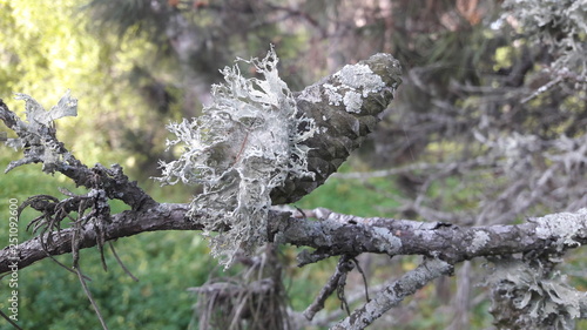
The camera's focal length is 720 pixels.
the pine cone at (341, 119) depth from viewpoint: 10.6 inches
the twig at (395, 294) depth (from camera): 11.6 inches
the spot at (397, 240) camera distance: 11.6 inches
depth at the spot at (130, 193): 10.4 inches
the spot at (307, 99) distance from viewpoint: 10.7 inches
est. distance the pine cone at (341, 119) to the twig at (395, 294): 3.1 inches
